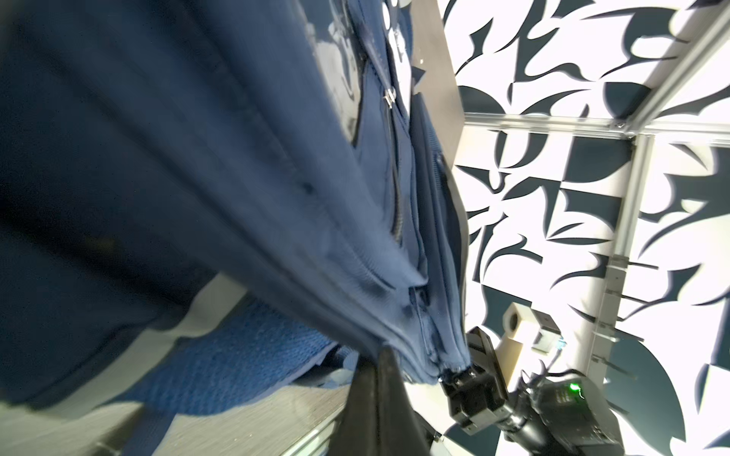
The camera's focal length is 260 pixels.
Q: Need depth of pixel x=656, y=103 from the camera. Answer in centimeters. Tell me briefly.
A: Its depth is about 55.3 cm.
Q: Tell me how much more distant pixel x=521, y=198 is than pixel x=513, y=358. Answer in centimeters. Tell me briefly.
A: That's about 48.4 cm.
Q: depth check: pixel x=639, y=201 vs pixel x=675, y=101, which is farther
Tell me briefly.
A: Pixel x=639, y=201 is the farther one.
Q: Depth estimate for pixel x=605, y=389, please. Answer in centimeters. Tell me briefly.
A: Somewhere near 60.9 cm.
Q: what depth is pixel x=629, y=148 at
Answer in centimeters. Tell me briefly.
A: That's 66.8 cm.
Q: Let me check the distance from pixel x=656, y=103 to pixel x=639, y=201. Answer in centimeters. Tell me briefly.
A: Roughly 21.3 cm.
